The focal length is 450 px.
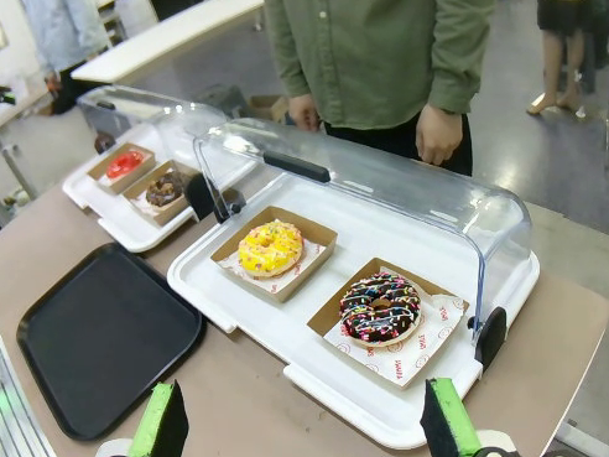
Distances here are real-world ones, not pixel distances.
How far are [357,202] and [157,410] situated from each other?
60.8 cm

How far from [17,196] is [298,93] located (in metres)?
3.000

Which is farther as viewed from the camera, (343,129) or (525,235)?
(343,129)

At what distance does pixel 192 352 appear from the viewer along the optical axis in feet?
1.849

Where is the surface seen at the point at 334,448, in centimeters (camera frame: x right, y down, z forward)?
(2.9, 22.8, 42.4)

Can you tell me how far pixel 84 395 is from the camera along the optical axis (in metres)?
0.546

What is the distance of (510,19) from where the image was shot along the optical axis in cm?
353.5

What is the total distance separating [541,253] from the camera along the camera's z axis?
4.883 feet

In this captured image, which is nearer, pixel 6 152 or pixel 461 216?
pixel 461 216

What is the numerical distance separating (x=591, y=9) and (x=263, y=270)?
90.45 inches

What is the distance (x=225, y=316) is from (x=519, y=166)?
1.890 meters

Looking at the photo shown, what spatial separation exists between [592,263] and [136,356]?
4.965ft

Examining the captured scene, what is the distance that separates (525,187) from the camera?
1879 mm

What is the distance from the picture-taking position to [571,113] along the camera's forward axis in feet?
7.373

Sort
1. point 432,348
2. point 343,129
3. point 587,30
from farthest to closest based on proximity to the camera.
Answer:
point 587,30, point 343,129, point 432,348

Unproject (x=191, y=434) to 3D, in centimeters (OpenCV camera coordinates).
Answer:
(-13.5, 23.7, 47.3)

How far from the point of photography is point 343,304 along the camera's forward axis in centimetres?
51.6

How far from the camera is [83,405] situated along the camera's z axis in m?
0.533

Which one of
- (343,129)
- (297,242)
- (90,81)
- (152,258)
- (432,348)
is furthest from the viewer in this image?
(90,81)

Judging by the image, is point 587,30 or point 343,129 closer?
point 343,129

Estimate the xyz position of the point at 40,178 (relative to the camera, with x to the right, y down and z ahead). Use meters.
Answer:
(-2.090, -0.408, 3.102)

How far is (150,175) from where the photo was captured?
2.937 ft

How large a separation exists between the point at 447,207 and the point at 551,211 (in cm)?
159.7
